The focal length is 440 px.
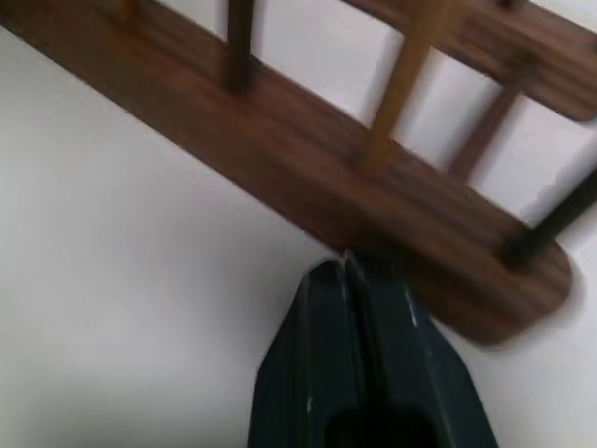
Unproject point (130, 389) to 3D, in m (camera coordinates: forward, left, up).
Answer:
(0.087, 0.033, -0.033)

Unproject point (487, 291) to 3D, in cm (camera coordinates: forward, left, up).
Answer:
(9.2, -3.9, -1.4)

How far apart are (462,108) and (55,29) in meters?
0.135

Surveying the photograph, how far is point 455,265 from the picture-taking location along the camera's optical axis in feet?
0.303

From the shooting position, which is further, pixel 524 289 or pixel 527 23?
pixel 527 23

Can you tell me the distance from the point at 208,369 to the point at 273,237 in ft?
0.114

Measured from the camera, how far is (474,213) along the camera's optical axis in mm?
99

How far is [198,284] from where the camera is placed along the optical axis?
0.101 metres

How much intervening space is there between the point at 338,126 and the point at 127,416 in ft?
0.254

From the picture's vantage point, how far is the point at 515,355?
0.102m

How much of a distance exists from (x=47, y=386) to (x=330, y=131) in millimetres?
81

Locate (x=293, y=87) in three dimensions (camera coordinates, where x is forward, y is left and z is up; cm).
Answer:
(11.2, 0.1, 3.4)

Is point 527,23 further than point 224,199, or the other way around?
point 527,23

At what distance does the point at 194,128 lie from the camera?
0.115m

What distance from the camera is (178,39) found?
0.115m

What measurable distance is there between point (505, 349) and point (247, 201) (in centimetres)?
7.2

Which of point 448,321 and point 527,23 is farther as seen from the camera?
point 527,23

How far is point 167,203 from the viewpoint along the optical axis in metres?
0.111

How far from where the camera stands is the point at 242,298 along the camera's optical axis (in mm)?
100

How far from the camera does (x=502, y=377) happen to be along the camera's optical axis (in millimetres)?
98

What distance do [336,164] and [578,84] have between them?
119 mm
